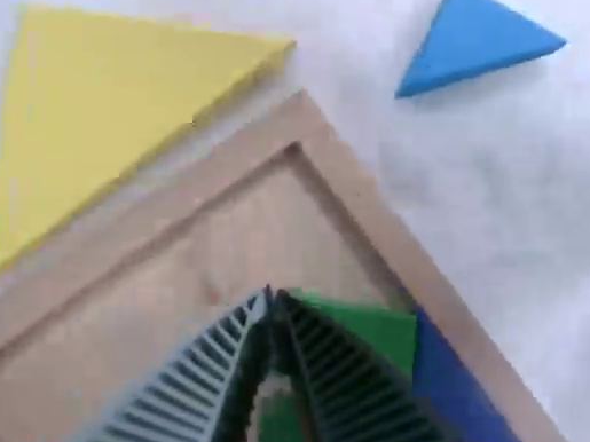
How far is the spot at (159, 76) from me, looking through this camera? 13 cm
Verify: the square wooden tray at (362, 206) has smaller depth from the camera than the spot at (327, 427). Nope
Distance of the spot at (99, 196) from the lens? 13 cm
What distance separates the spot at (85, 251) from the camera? 13 cm
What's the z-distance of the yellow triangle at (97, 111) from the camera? 13 cm
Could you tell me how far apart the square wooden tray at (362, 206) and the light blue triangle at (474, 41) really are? 5 cm
